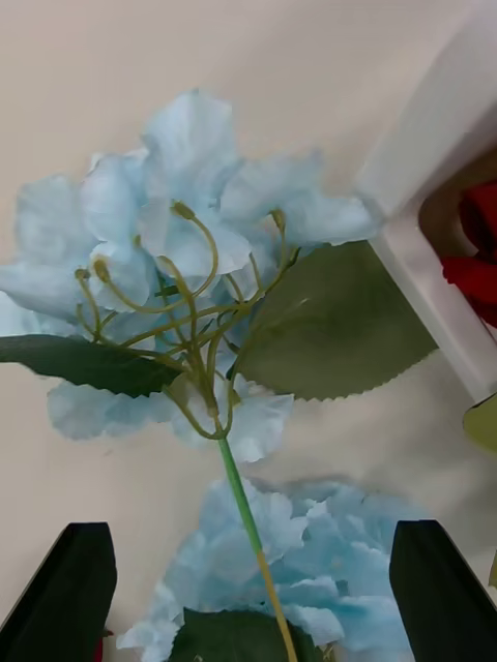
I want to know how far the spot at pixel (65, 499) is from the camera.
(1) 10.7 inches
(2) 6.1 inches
1
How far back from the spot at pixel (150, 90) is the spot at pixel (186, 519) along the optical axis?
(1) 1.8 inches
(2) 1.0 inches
1
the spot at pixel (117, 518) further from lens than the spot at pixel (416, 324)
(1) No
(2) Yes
2
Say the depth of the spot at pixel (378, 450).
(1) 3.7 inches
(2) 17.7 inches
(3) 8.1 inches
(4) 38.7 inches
3
